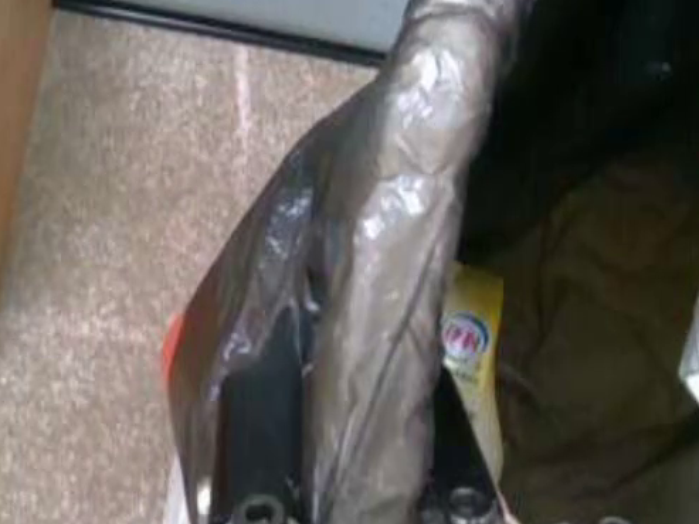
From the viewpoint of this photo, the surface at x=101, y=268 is 45.5 centimeters away.
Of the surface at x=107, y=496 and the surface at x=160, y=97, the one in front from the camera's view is the surface at x=107, y=496.
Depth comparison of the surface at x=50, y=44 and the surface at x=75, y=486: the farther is the surface at x=50, y=44.
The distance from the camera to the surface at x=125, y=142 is 51.5 centimeters.
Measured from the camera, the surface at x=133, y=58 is 56.2 centimeters away.
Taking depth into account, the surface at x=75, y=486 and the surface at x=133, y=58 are 28.8 centimeters apart.
